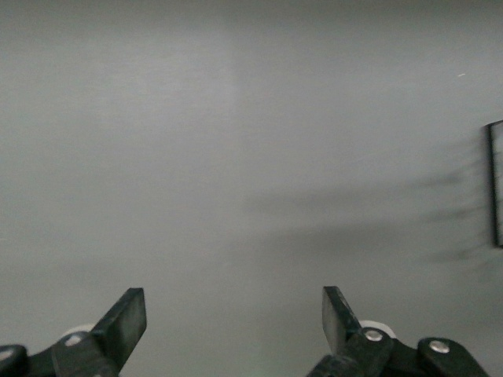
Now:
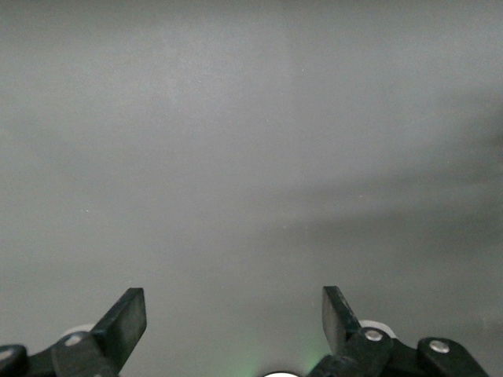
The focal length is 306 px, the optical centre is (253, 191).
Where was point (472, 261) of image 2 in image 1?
[429, 306]
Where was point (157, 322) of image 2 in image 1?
hidden
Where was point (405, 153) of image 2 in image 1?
[358, 188]
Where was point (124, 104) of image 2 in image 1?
[47, 123]
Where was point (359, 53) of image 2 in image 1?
[309, 79]
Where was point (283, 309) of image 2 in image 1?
[225, 355]
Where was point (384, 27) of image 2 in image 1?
[336, 53]
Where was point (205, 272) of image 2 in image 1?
hidden
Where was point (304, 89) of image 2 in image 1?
[249, 116]
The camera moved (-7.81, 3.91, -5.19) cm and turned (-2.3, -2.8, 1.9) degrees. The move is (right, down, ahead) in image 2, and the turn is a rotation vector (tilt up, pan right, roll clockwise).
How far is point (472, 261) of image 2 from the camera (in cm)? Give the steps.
In image 1: (429, 306)
Lens distortion: small
Corrected for the turn = (429, 306) rotated by (2.3, 2.8, -1.9) degrees = (450, 289)
Disparity in y = 289 − 261 = 28 px
Pixels from centre = 289 − 191 = 98 px
Depth = (focal length × move down − pixels from centre × move ahead) ÷ disparity = (306 × 3.91 − 98 × (-5.19)) ÷ 28 = (1196.46 − (-508.62)) ÷ 28 = 1705.08 ÷ 28 = 60.9 cm
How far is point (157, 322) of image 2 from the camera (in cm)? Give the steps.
In image 1: hidden, so can't triangulate
Depth ≈ 65.5 cm
